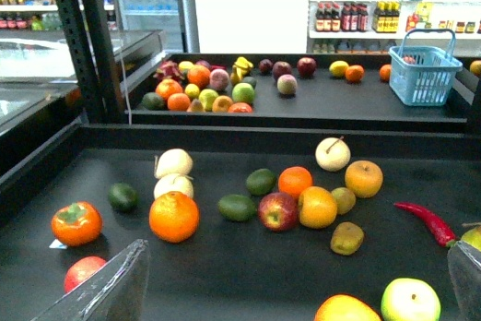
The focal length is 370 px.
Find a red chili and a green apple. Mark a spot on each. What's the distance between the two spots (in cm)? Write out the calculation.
Red chili: at (439, 229), depth ≈ 71.9 cm
Green apple: at (411, 305), depth ≈ 52.9 cm
Offset across the image ≈ 15.5 cm
Depth offset = 71.9 − 52.9 = 19.0 cm
Distance = √(offset across the image² + depth offset²) = √(15.5² + 19.0²) = 24.5 cm
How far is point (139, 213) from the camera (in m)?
0.811
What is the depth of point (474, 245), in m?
0.649
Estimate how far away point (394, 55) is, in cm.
141.4
